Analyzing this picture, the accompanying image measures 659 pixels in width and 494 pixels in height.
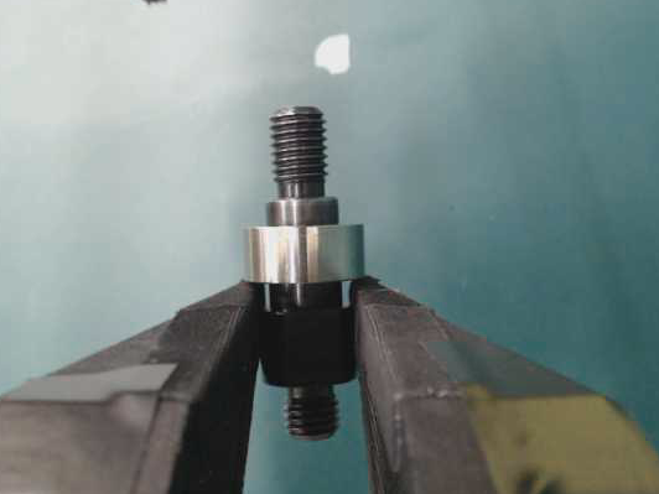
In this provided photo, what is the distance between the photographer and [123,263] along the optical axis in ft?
0.729

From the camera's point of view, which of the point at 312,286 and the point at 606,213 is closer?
the point at 312,286

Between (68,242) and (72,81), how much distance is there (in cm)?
5.1

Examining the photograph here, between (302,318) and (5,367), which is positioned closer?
(302,318)

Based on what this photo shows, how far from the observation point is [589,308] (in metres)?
0.209

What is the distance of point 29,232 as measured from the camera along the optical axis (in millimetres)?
228

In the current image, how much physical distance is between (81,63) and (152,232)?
0.199 feet

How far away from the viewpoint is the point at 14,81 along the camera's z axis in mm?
244

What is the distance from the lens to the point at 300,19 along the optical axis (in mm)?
242

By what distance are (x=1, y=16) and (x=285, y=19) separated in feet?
0.295

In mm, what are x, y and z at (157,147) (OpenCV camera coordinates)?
(-49, -28, 232)

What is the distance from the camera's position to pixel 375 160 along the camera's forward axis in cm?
22.6

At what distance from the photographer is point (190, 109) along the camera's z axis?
9.26 inches

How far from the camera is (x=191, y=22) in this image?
24.5cm

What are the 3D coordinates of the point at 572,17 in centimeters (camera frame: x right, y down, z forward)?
(7.0, -6.6, 23.4)

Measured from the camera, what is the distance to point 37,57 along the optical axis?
246 mm

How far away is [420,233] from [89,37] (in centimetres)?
11.8

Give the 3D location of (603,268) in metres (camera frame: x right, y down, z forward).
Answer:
(0.072, 0.006, 0.212)

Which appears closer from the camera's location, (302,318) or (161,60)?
(302,318)

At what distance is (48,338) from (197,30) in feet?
0.331

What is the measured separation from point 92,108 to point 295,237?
0.116m
